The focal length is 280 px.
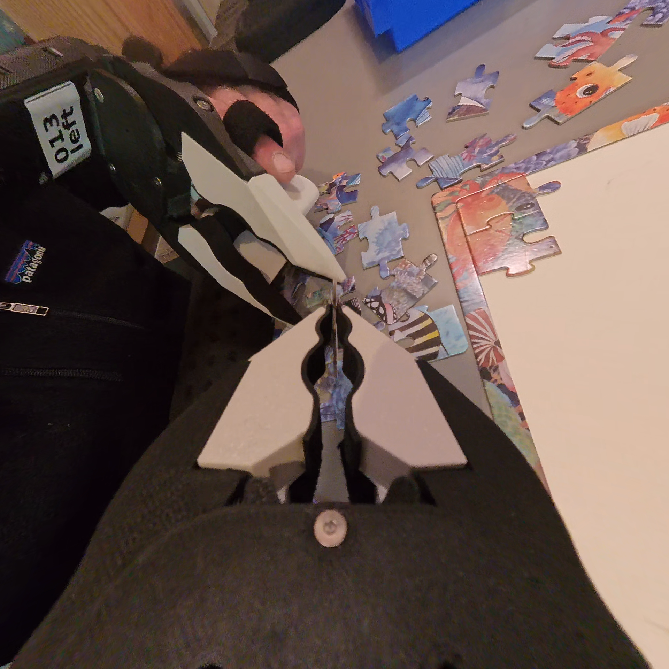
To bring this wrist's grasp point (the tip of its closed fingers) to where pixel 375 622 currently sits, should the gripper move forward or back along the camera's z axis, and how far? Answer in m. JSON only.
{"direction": "back", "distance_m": 0.113}

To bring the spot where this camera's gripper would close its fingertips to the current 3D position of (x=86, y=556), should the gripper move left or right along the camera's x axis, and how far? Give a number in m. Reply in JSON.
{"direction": "left", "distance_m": 0.044}

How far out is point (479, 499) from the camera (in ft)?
0.189

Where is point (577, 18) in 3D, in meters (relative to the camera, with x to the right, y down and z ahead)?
(0.196, -0.254, 0.226)

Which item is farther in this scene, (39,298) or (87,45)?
(39,298)

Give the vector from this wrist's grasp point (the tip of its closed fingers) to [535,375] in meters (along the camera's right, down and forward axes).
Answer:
(0.111, 0.038, 0.004)

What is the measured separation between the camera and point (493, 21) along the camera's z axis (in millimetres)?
267

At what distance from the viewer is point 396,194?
0.245 metres

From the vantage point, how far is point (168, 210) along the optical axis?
172 mm

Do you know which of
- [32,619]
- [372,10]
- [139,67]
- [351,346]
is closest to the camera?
[351,346]

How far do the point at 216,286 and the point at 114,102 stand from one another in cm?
15.2

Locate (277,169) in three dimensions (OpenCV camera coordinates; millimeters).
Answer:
(-31, -90, 153)

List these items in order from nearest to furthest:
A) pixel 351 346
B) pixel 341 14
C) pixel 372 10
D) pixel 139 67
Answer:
1. pixel 351 346
2. pixel 139 67
3. pixel 372 10
4. pixel 341 14

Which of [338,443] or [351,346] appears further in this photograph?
[338,443]

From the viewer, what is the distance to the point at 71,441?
0.643 ft

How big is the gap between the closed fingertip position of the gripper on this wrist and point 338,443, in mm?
96

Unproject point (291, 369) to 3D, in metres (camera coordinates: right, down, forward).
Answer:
(-0.014, 0.011, 0.090)

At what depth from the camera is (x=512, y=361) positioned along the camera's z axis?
163mm

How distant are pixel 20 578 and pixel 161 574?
243mm

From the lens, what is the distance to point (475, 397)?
6.51 inches

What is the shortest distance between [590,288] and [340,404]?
0.165 m

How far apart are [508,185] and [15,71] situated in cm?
27.4

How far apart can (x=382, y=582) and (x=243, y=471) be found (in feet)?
0.113

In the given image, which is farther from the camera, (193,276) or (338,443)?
(193,276)

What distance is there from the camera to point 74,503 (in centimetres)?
19.5

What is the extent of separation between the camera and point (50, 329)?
0.203m

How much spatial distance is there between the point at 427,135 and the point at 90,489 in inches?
15.48
